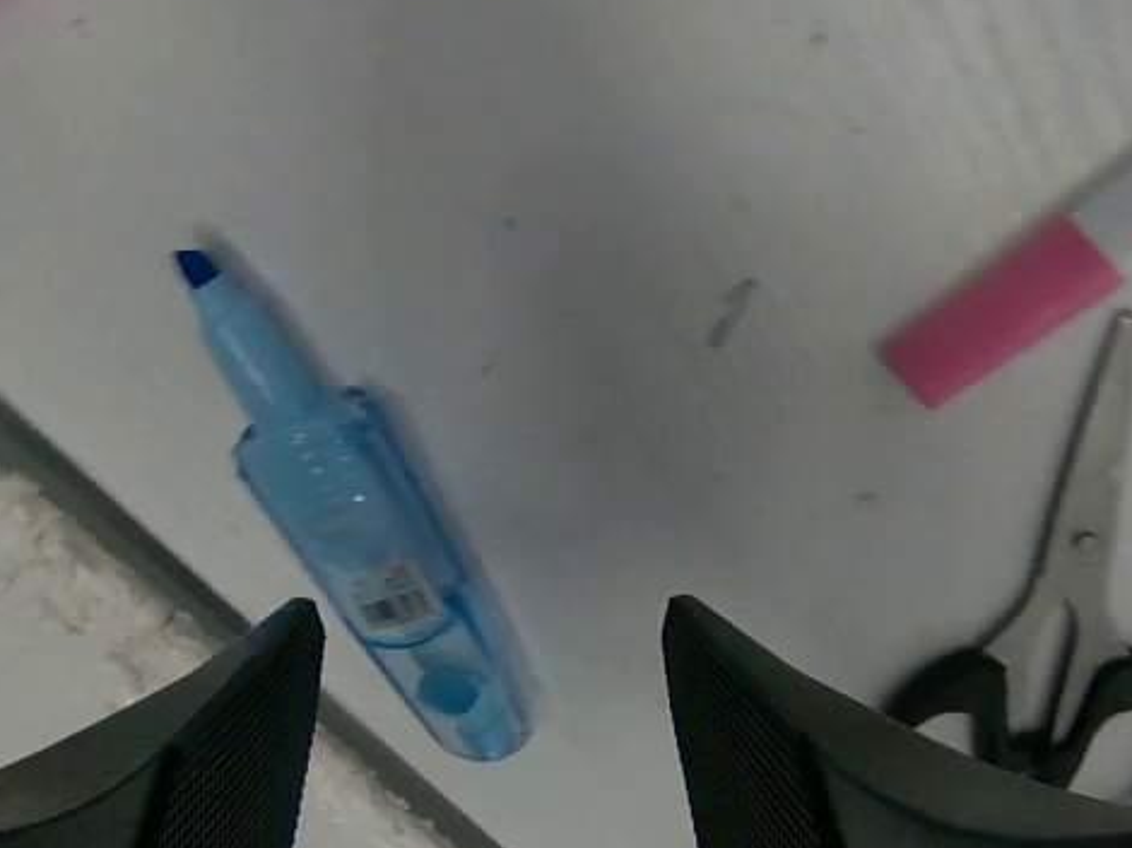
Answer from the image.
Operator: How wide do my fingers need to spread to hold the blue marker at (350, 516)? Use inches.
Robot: 1.1 in
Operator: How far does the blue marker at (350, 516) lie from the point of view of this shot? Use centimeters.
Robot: 16.1 cm
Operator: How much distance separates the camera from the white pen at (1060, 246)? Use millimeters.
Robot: 129 mm
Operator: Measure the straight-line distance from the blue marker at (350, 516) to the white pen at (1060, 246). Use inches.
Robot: 4.5 in
